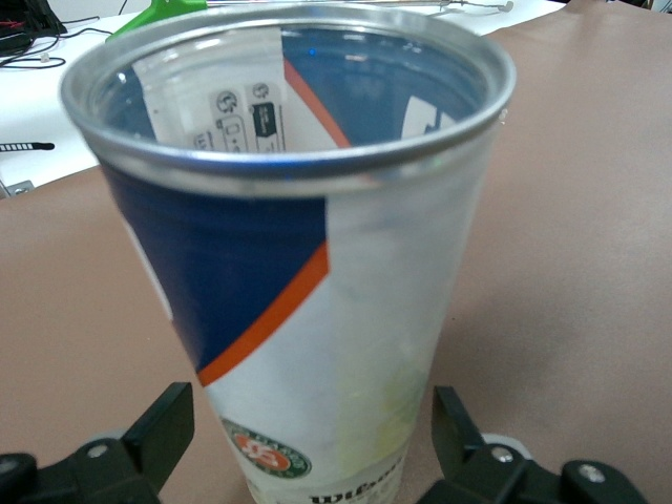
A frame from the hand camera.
Which is nearer in depth, the can near (306,264) or point (20,403)? -> can near (306,264)
Work out how far point (534,196) is from the camera's viewpoint. Use cm. Just the number. -> 39.2
How far apart, point to point, are point (534,196) and the can near (306,264) (cm)? Just the number. -> 39.1
